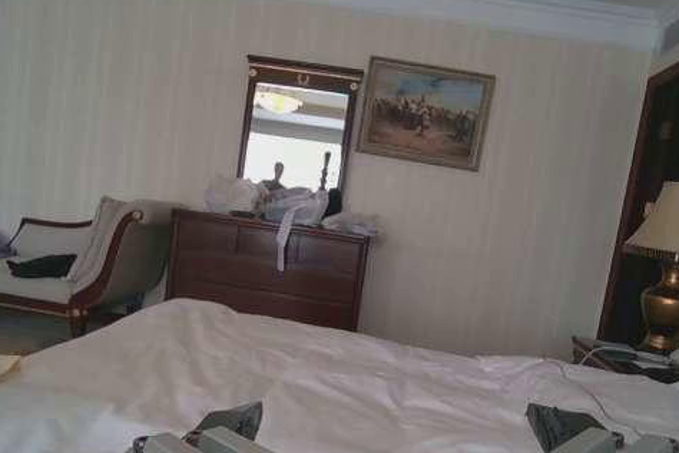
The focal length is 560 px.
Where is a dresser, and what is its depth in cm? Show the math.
Location: (271, 263)
Edges: (169, 249), (363, 283)
Size in pixels = √((363 − 169)² + (283 − 249)²) = 197 px
Real size ≈ 116.0 cm
Depth = focal length × real size ÷ size in pixels = 560 × 116.0 ÷ 197 = 329.7 cm
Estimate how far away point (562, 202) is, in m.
3.670
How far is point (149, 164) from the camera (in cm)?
376.6
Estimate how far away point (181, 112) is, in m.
3.718
